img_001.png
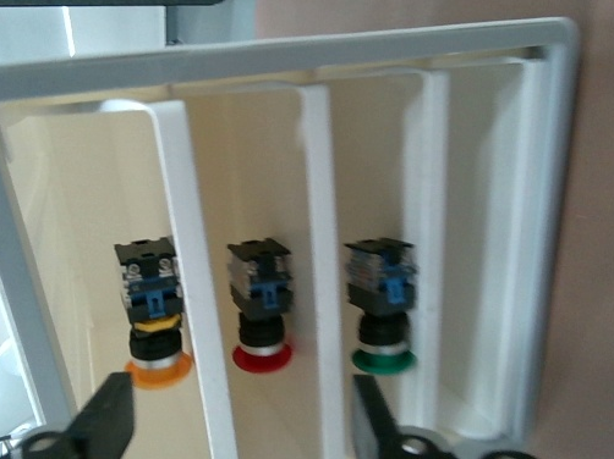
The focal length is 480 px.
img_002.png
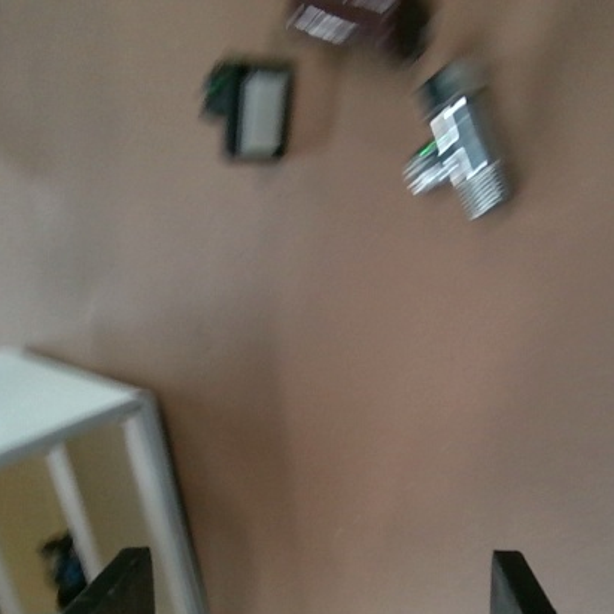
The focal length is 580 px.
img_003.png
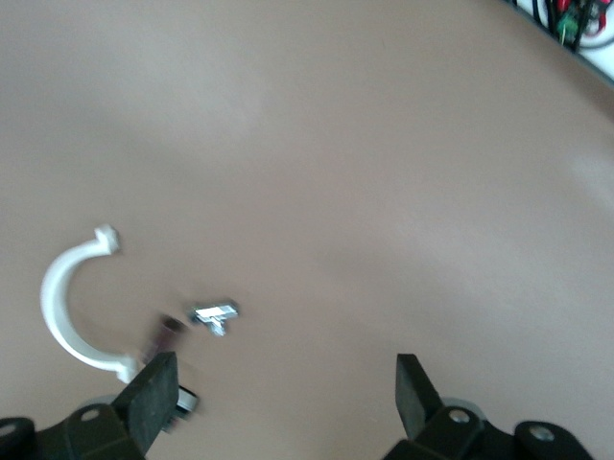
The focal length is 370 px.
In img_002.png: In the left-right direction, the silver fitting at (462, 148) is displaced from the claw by 5.3cm right.
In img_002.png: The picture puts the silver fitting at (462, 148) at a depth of 23.3cm.
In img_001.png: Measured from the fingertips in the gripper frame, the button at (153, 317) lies 4.5cm left, 1.5cm up and 6.2cm forward.
